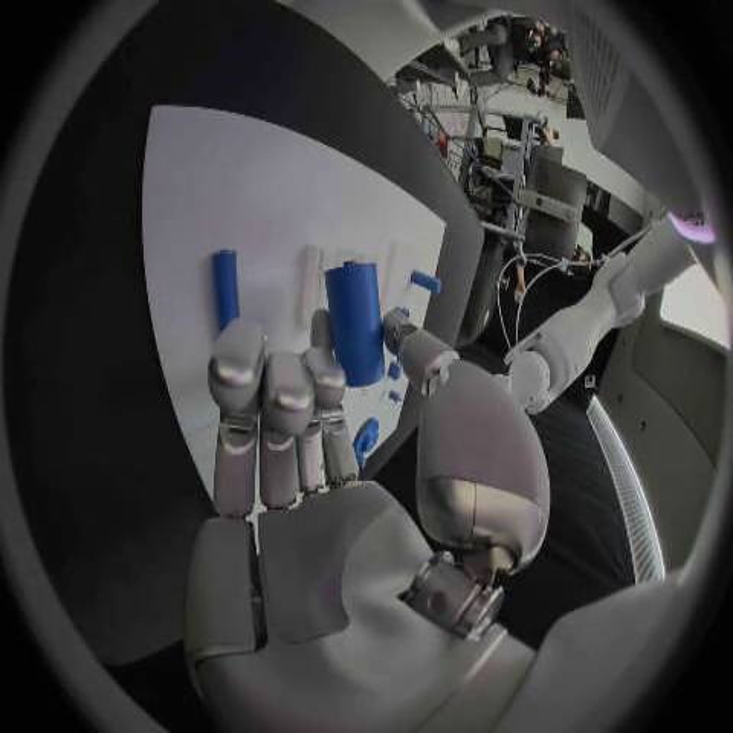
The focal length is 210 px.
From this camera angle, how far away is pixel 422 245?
0.27 metres

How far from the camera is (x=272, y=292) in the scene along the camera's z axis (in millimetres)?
136

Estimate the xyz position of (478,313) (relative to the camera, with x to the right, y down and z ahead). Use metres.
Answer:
(0.826, -0.287, 1.287)

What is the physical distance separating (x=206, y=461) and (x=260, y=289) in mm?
122

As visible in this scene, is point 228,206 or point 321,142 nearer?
point 228,206

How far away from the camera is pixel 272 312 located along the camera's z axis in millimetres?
143

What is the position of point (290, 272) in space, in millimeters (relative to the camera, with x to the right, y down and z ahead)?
(-53, -55, 142)

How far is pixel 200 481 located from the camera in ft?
0.45

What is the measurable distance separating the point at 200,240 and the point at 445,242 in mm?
371

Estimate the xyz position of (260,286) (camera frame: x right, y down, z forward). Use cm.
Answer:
(-7.0, -4.3, 12.8)

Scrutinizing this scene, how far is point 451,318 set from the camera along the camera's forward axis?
0.55 m

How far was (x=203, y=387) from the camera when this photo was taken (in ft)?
0.39

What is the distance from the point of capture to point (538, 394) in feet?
0.86

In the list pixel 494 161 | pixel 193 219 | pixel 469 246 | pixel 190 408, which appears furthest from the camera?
pixel 494 161

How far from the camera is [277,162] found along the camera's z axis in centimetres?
10.0

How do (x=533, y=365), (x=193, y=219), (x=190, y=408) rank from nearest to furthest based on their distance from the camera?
(x=193, y=219) < (x=190, y=408) < (x=533, y=365)

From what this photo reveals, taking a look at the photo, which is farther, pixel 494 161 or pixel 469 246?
pixel 494 161

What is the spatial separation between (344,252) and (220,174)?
0.11 meters

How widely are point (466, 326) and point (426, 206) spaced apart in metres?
1.27

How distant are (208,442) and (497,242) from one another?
64.24 inches

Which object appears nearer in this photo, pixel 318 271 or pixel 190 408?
pixel 190 408

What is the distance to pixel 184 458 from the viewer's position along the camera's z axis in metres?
0.12
